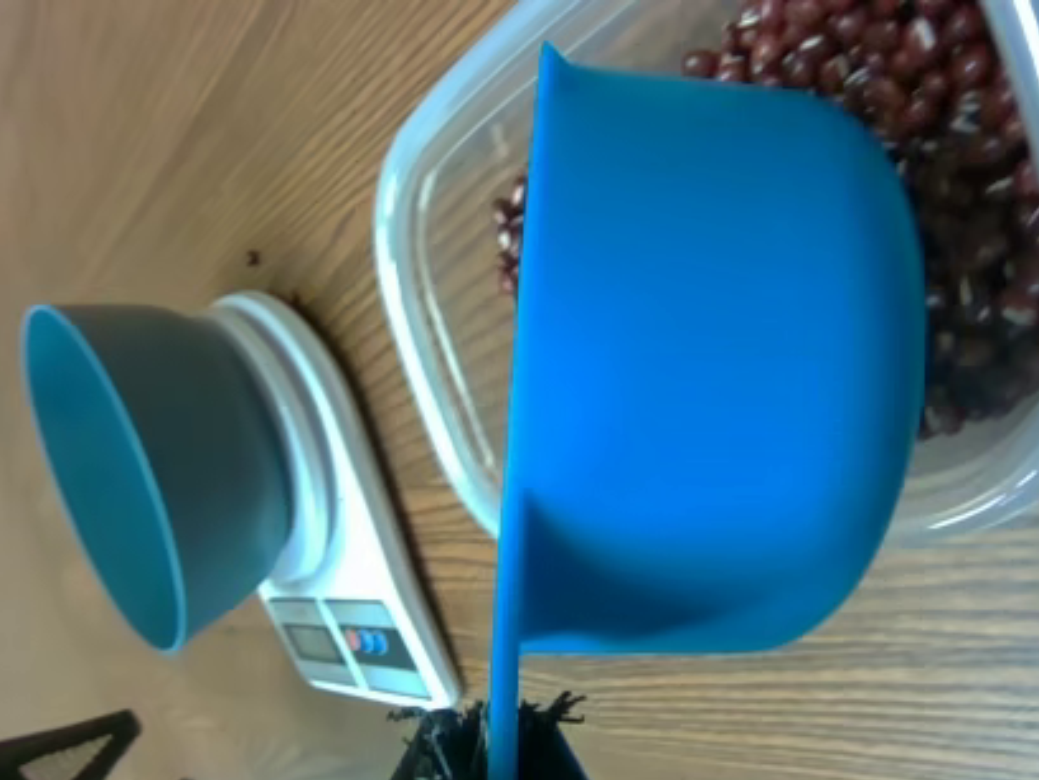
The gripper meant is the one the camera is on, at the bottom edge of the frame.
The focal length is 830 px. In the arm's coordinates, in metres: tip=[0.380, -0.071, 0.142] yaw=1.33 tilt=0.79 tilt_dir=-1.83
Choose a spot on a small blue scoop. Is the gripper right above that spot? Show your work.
Small blue scoop: at (717, 339)
Spot straight below the gripper: (968, 423)
Gap right in the image ≈ 0.000 m
Gap up in the image ≈ 0.042 m
Image right, in the arm's axes = (cos(yaw), sin(yaw)) = (cos(1.33), sin(1.33)) = (0.238, 0.971)
Image up, in the arm's axes = (-sin(yaw), cos(yaw)) = (-0.971, 0.238)
Move = gap right × image right + gap up × image up = 0.000 × (0.238, 0.971) + 0.042 × (-0.971, 0.238) = (-0.041, 0.010) m
New position = tip + move = (0.380, -0.071) + (-0.041, 0.010) = (0.339, -0.061) m
Length of the move = √((-0.041)² + 0.010²) = 0.042 m
Lined up (within 0.02 m)? 0.042 ≥ 0.02, so no
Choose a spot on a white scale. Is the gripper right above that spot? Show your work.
White scale: at (341, 593)
Spot straight below the gripper: (968, 423)
Gap right in the image ≈ -0.255 m
Gap up in the image ≈ -0.158 m
Image right, in the arm's axes = (cos(yaw), sin(yaw)) = (cos(1.33), sin(1.33)) = (0.238, 0.971)
Image up, in the arm's axes = (-sin(yaw), cos(yaw)) = (-0.971, 0.238)
Move = gap right × image right + gap up × image up = -0.255 × (0.238, 0.971) + (-0.158) × (-0.971, 0.238) = (0.093, -0.285) m
New position = tip + move = (0.380, -0.071) + (0.093, -0.285) = (0.473, -0.356) m
Length of the move = √(0.093² + (-0.285)²) = 0.300 m
Lined up (within 0.02 m)? 0.300 ≥ 0.02, so no
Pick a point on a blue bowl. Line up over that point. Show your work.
Blue bowl: at (153, 420)
Spot straight below the gripper: (968, 423)
Gap right in the image ≈ -0.252 m
Gap up in the image ≈ -0.046 m
Image right, in the arm's axes = (cos(yaw), sin(yaw)) = (cos(1.33), sin(1.33)) = (0.238, 0.971)
Image up, in the arm's axes = (-sin(yaw), cos(yaw)) = (-0.971, 0.238)
Move = gap right × image right + gap up × image up = -0.252 × (0.238, 0.971) + (-0.046) × (-0.971, 0.238) = (-0.015, -0.256) m
New position = tip + move = (0.380, -0.071) + (-0.015, -0.256) = (0.365, -0.327) m
Length of the move = √((-0.015)² + (-0.256)²) = 0.256 m
Lined up before the move (within 0.02 m)? 0.256 ≥ 0.02, so no
